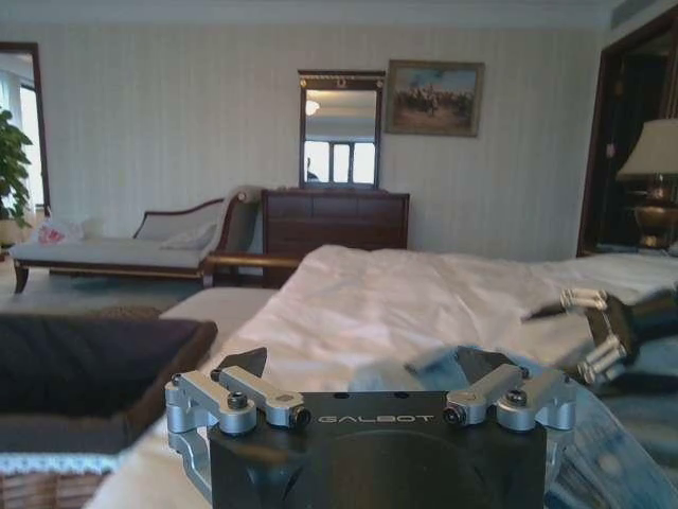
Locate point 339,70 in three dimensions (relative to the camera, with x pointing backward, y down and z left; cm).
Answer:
(-349.9, -159.6, 0.2)

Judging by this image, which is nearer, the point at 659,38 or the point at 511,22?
the point at 659,38

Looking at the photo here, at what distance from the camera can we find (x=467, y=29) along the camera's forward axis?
11.278ft

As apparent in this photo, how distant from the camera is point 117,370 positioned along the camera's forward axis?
67.4 centimetres

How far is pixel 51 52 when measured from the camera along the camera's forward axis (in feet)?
11.72

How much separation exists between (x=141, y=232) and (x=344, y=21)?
2520 millimetres

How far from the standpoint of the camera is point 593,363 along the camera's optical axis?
48.6 cm

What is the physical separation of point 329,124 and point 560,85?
1970mm

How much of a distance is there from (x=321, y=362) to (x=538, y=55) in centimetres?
377.9

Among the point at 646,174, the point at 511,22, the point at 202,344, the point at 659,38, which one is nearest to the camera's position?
the point at 202,344

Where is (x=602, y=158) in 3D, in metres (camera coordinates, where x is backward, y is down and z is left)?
(-3.423, -0.843, -2.170)

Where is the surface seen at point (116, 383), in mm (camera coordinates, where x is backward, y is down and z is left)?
(-677, 200, 364)

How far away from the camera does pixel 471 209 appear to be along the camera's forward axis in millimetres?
3677

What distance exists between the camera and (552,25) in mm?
3410

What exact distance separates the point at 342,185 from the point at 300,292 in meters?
2.74

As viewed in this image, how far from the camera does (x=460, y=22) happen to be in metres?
3.43

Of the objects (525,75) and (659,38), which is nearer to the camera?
(659,38)

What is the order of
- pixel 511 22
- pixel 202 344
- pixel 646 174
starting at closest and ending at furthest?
pixel 202 344 < pixel 646 174 < pixel 511 22

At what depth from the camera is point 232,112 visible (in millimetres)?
3614

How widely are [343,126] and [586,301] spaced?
328.7 cm

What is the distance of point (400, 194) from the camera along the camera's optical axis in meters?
3.22

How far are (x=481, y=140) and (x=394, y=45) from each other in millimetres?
1086

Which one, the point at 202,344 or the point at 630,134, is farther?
the point at 630,134
